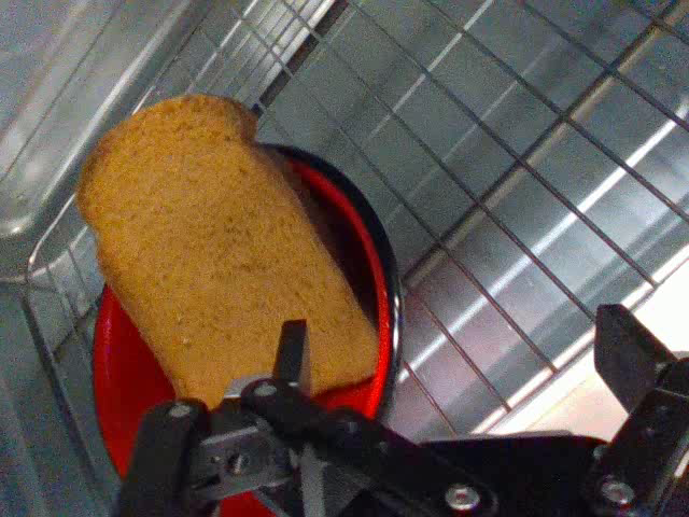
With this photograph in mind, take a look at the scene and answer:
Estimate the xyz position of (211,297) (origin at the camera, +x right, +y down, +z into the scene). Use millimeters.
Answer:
(-59, 18, 286)

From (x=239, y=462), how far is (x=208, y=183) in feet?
0.571

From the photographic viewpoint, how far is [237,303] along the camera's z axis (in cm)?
28.5

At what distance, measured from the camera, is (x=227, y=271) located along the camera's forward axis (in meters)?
0.286

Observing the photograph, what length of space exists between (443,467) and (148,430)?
58 millimetres

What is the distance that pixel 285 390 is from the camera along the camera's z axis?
0.448 feet

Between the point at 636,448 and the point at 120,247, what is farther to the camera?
the point at 120,247

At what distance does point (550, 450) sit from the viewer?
0.376 ft

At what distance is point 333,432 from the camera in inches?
4.55

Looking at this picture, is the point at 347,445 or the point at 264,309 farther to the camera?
the point at 264,309

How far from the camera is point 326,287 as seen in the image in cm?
28.5

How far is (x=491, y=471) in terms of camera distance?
4.37 inches

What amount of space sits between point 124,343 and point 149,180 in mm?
91

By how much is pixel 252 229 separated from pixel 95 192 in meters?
0.070

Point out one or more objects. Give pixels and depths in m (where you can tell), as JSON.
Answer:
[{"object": "red bowl", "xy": [120, 377], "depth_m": 0.323}, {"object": "wire rack", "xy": [517, 162]}]

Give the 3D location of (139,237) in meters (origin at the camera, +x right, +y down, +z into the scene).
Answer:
(-0.090, -0.009, 0.287)

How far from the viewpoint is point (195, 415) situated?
0.128 m
